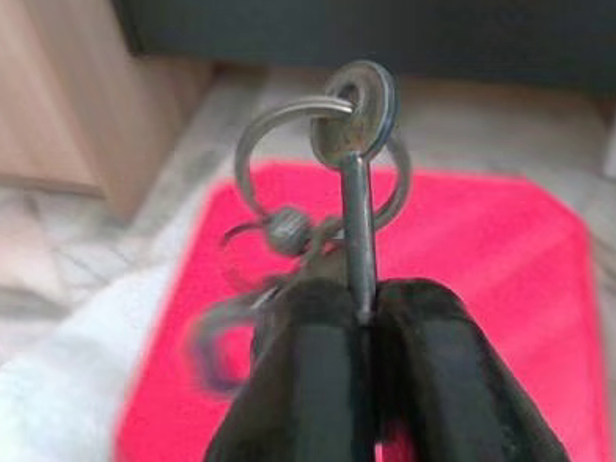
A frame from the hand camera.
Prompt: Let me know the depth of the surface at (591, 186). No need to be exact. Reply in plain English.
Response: Estimated at 1.03 m.

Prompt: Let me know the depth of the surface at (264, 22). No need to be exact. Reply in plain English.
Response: Estimated at 0.90 m.

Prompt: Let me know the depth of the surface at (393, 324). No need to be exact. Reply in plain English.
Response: Estimated at 0.08 m.

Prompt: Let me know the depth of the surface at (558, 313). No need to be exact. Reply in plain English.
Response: Estimated at 0.37 m.

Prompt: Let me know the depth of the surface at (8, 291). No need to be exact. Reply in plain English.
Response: Estimated at 0.99 m.

